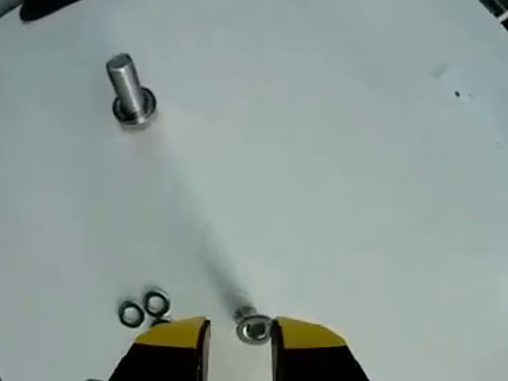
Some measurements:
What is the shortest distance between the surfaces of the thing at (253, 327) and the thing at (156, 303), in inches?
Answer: 1.8
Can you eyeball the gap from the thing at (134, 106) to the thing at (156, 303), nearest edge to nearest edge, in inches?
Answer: 5.0
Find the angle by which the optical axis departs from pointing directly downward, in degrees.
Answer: 20
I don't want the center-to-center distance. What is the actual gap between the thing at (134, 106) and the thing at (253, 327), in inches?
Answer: 6.2
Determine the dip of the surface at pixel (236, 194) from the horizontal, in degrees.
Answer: 0
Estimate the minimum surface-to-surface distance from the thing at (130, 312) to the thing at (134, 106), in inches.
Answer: 5.2
